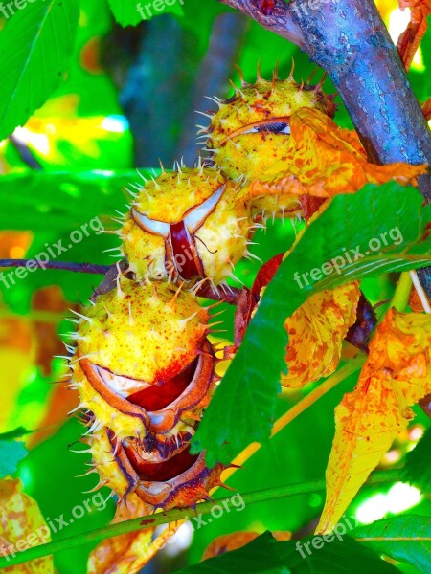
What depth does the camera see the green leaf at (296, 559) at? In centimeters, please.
36.7 cm

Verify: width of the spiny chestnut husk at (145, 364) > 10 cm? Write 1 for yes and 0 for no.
0

